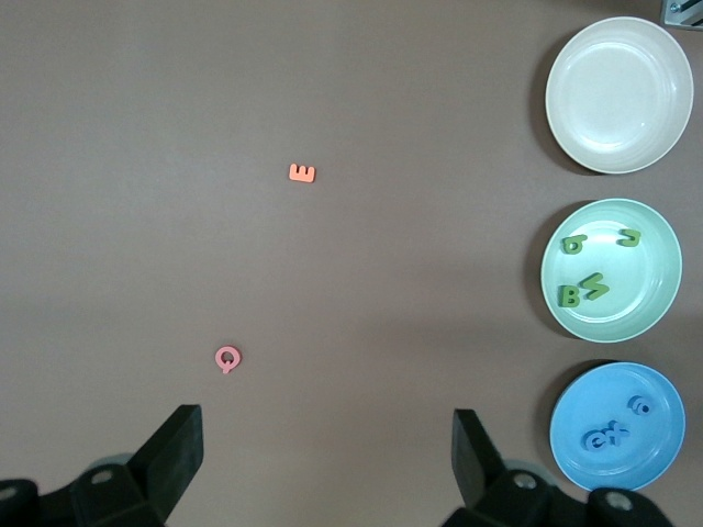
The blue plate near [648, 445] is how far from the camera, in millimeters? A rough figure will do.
approximately 625 mm
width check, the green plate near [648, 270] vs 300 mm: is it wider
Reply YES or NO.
NO
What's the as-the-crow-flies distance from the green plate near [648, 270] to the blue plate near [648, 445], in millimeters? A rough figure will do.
approximately 262 mm
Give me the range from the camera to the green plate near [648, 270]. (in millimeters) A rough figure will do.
approximately 595 mm
